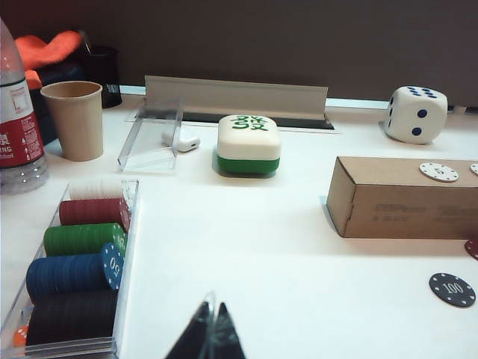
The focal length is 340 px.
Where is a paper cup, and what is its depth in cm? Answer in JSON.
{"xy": [73, 101], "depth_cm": 42.4}
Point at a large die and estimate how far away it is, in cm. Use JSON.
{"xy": [417, 108], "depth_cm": 57.5}
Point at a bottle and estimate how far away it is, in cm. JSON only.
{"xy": [24, 172], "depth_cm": 38.8}
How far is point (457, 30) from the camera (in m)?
0.669
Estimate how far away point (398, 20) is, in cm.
65.9
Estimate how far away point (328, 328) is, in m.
0.269
